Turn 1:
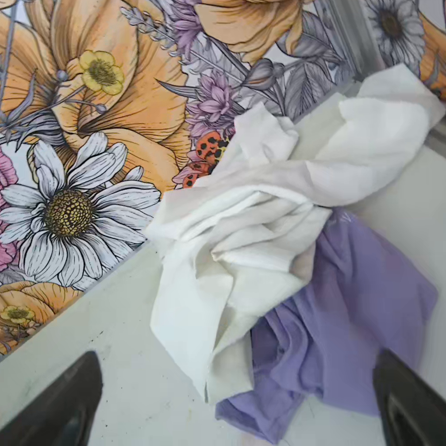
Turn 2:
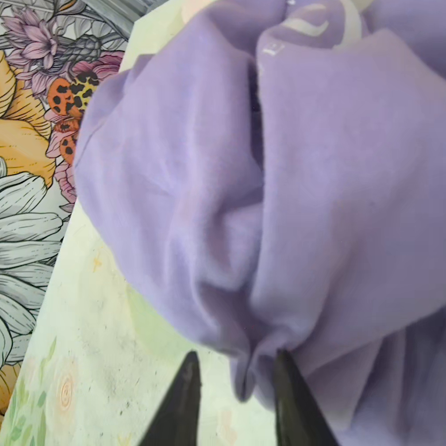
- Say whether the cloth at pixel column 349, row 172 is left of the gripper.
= No.
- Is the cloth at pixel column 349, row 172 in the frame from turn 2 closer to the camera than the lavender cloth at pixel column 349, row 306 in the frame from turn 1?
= Yes.
